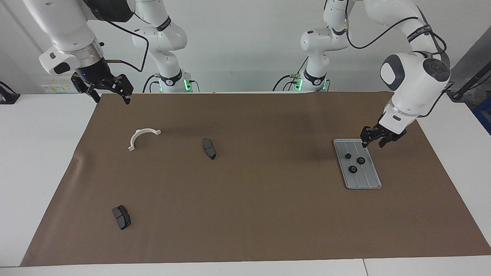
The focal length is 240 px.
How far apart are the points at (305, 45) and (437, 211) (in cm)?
88.7
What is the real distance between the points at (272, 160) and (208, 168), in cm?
27.3
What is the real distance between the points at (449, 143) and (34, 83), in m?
2.77
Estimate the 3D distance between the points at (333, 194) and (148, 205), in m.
0.71
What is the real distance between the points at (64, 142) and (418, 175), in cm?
153.3
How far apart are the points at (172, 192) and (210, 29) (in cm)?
117.9
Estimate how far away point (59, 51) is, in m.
0.53
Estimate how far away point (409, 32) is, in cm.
72.3
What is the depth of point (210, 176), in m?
0.96
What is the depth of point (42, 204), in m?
0.88
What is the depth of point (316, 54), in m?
1.16
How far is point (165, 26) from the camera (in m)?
1.04
